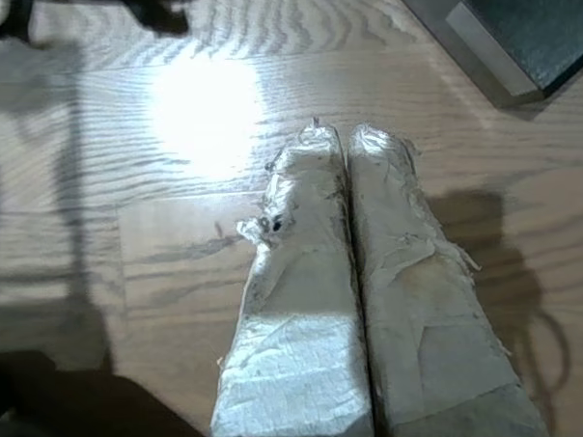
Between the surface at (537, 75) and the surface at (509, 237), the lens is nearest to the surface at (537, 75).
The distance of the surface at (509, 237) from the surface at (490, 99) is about 13.7 centimetres.
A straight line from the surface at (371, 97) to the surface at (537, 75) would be 18.3 centimetres long.
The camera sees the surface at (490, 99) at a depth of 58.9 centimetres.
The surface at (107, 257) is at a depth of 62.8 centimetres.
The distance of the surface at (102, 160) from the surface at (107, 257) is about 9.7 centimetres.
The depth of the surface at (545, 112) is 60.0 centimetres.
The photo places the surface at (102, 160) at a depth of 61.9 centimetres.
